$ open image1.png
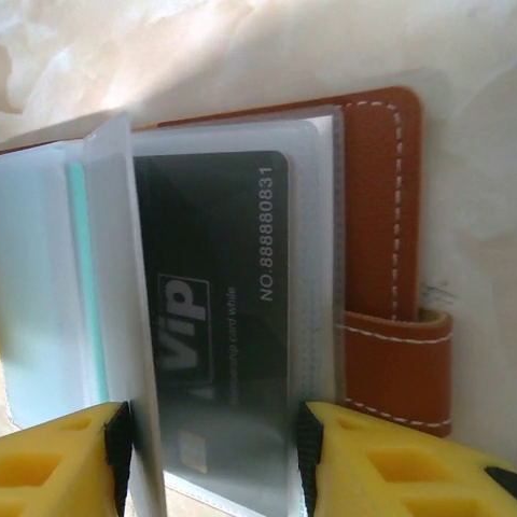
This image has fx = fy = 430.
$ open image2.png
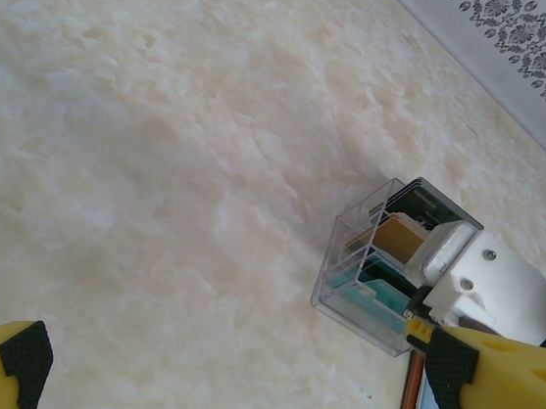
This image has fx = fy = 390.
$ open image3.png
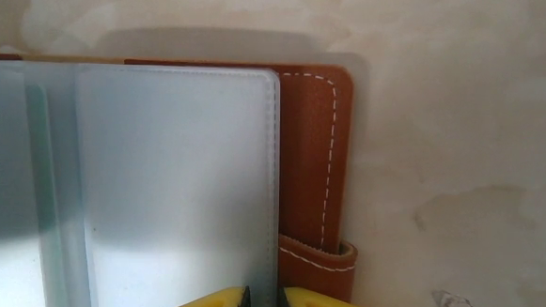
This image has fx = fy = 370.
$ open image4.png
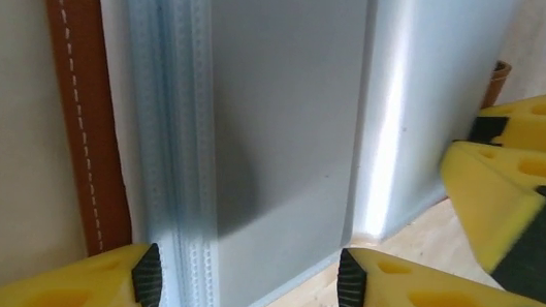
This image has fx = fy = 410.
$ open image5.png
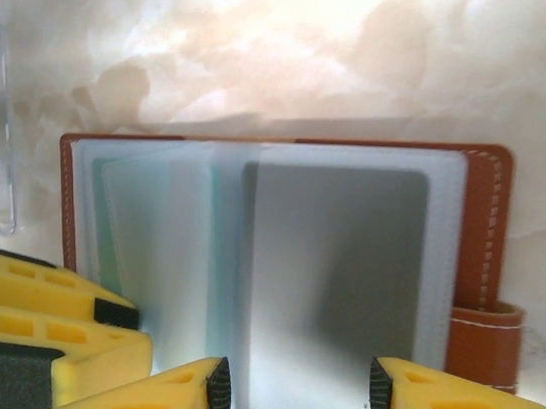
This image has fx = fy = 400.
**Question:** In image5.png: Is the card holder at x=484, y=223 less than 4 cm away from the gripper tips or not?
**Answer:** No.

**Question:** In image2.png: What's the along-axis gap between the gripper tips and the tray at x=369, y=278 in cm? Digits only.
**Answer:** 18.6

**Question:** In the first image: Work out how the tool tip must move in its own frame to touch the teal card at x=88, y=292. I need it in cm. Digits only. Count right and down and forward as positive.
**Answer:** [-3.5, -1.3, +3.5]

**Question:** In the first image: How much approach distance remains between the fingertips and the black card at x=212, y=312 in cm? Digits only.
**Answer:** 1.3

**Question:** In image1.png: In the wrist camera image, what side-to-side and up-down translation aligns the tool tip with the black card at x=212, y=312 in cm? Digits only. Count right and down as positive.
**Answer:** [+0.0, -2.0]

